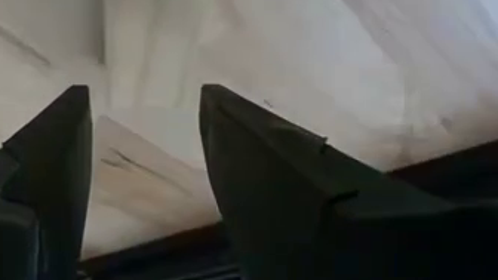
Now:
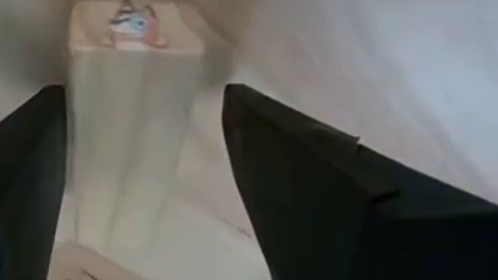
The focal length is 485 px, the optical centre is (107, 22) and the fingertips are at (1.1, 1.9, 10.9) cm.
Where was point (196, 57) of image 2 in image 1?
out of view
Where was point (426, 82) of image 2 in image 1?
out of view
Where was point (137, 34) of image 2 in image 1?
out of view
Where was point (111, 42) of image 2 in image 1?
out of view
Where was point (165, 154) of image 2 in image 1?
out of view
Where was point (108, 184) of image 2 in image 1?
[138, 32]
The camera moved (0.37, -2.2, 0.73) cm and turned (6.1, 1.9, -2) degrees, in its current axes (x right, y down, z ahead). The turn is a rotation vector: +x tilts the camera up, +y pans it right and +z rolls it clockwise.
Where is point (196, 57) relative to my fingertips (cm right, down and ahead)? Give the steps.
In image 1: out of view, so can't triangulate
Depth ≈ 9.4 cm
Right of the camera = (x − centre x) × depth ÷ focal length = (196 − 107) × 9.4 ÷ 485 = 1.7 cm
Down from the camera = (y − centre y) × depth ÷ focal length = (57 − 22) × 9.4 ÷ 485 = 0.7 cm
From the fingertips = (right, down, depth) − fingertips = (1.7, 0.7, 9.4) − (1.1, 1.9, 10.9) = (0.6, -1.2, -1.5) cm
Would the fingertips close on that exact spot? maybe
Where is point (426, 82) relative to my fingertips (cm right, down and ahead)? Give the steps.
In image 1: out of view, so can't triangulate
Depth ≈ 11.2 cm
Right of the camera = (x − centre x) × depth ÷ focal length = (426 − 107) × 11.2 ÷ 485 = 7.4 cm
Down from the camera = (y − centre y) × depth ÷ focal length = (82 − 22) × 11.2 ÷ 485 = 1.4 cm
From the fingertips = (right, down, depth) − fingertips = (7.4, 1.4, 11.2) − (1.1, 1.9, 10.9) = (6.3, -0.5, 0.3) cm
Would the fingertips close on that exact spot? no
